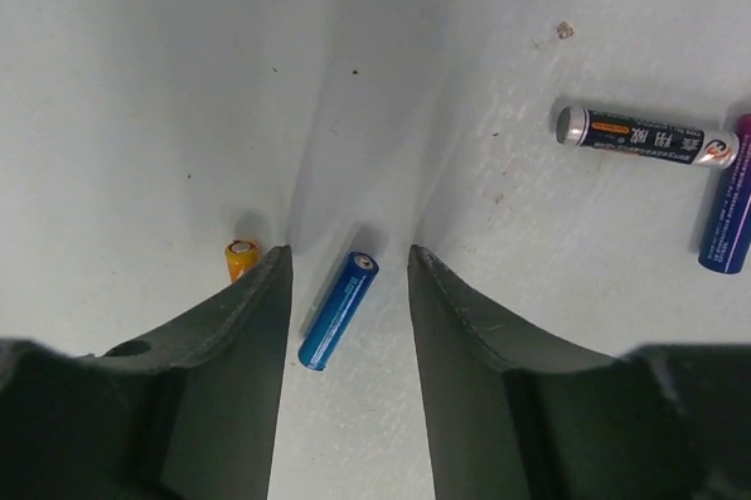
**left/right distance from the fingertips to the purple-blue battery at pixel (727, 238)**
10.2 centimetres to the right

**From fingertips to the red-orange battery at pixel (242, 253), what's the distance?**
3.2 centimetres

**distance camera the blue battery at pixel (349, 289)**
15.0 centimetres

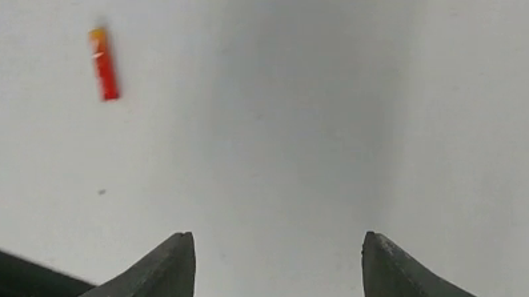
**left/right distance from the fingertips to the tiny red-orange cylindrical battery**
10.8 centimetres to the left

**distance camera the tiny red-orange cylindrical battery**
31.1 centimetres

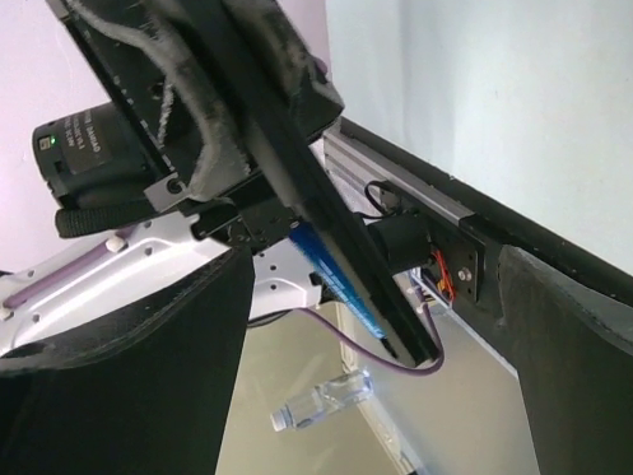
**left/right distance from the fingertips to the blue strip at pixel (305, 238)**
2.0 centimetres to the left

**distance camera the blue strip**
13.9 centimetres

